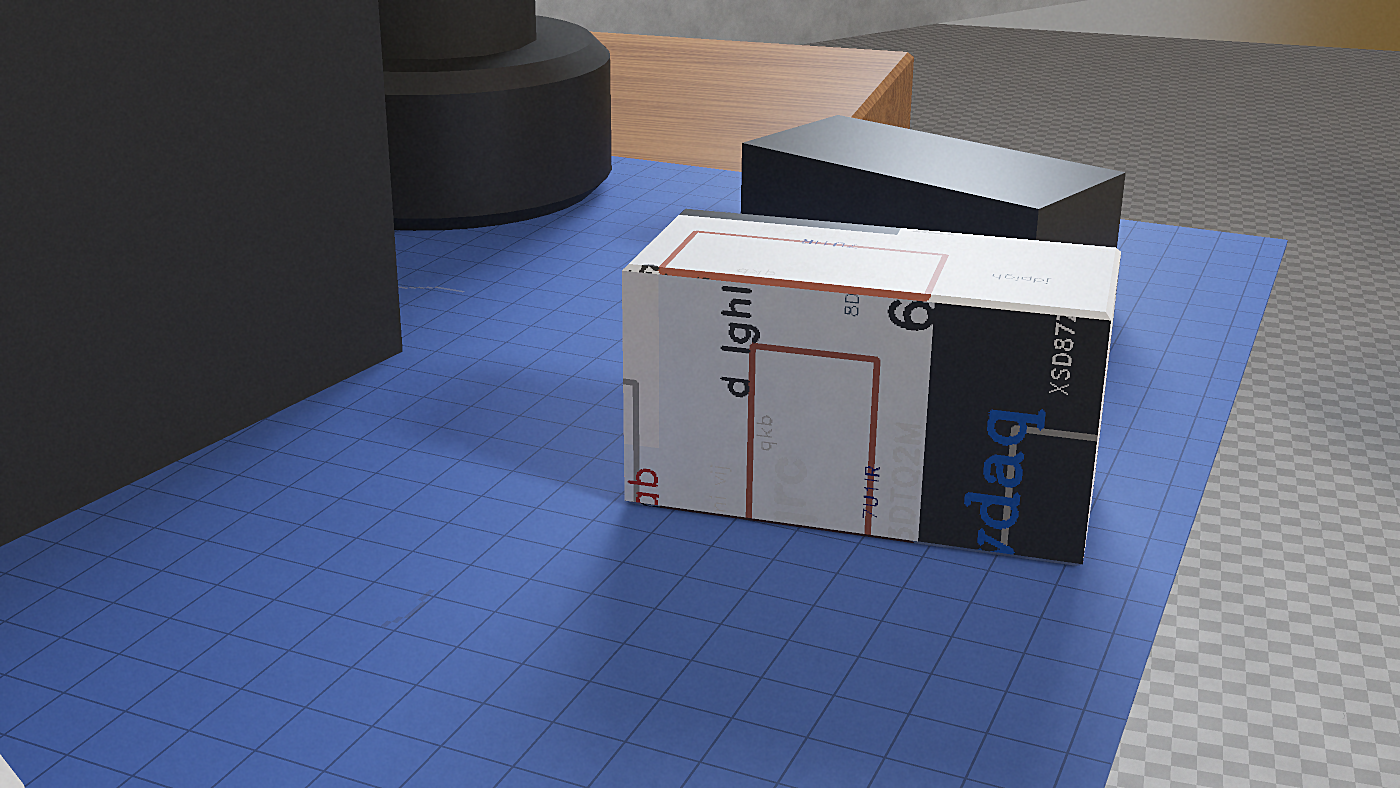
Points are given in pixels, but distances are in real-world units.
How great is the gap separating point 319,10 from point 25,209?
6.1 cm

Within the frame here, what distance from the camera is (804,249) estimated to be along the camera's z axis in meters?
0.227

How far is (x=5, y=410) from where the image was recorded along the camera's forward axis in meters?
0.218

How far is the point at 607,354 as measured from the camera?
0.289m

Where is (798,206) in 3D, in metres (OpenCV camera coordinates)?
(0.019, -0.037, 0.319)

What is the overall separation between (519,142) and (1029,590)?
17.9 centimetres

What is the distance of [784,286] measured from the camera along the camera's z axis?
0.215 m

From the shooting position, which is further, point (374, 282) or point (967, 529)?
point (374, 282)

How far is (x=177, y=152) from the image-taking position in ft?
0.771

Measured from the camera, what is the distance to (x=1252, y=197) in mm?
3044

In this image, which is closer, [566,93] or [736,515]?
[736,515]

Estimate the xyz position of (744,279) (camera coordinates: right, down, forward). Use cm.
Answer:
(0.6, -1.5, 21.7)

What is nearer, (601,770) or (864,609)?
(601,770)

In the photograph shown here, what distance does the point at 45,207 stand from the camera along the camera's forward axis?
217 millimetres

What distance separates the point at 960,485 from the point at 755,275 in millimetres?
40

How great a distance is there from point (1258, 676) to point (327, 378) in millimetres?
1433

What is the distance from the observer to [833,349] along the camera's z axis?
0.711 feet
